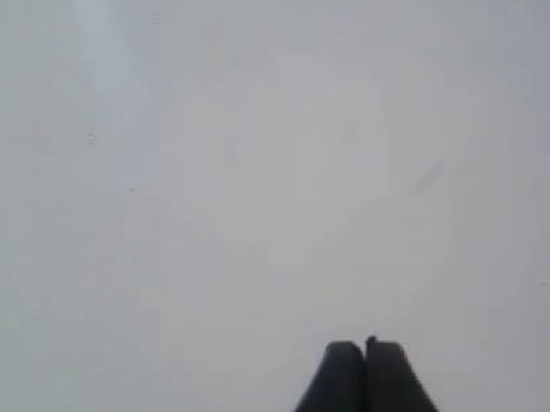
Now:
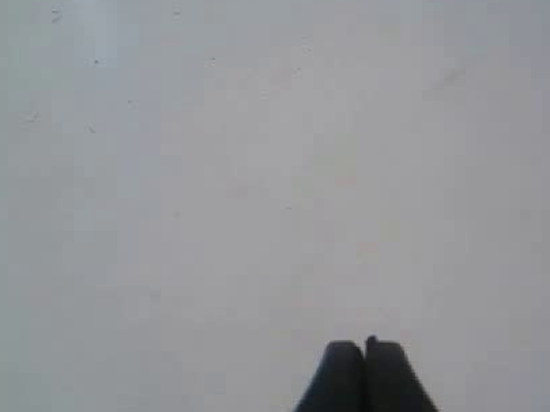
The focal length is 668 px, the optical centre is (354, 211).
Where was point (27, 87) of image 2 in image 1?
[82, 216]
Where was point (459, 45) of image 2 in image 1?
[440, 136]
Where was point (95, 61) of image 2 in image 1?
[134, 182]
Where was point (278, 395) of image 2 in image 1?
out of view
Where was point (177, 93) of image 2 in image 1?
[204, 210]
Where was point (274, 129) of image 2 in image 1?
[285, 241]
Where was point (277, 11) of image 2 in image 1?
[282, 111]
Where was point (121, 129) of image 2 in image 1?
[162, 252]
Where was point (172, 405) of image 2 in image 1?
out of view
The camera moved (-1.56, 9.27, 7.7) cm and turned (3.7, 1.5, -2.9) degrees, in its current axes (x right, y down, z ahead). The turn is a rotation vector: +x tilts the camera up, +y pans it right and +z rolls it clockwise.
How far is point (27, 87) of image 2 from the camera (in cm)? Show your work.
Same point in image 1: (82, 216)
Lens distortion: small
Corrected for the turn = (82, 216) rotated by (-3.7, -1.5, 2.9) degrees = (60, 245)
Parallax in y = 245 - 87 = 158 px
Pixels from centre = 245 - 211 = 34 px
Depth = (focal length × move down - pixels from centre × move ahead) / parallax = (668 × 9.27 - 34 × 7.7) / 158 = (6192.36 - 261.8) / 158 = 5930.56 / 158 = 37.5 cm
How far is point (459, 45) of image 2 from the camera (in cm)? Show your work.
Same point in image 1: (440, 136)
Lens distortion: small
Corrected for the turn = (440, 136) rotated by (-3.7, -1.5, 2.9) degrees = (424, 184)
Parallax in y = 184 - 45 = 139 px
Pixels from centre = 184 - 211 = -27 px
Depth = (focal length × move down - pixels from centre × move ahead) / parallax = (668 × 9.27 - (-27) × 7.7) / 139 = (6192.36 - (-207.9)) / 139 = 6400.26 / 139 = 46.0 cm
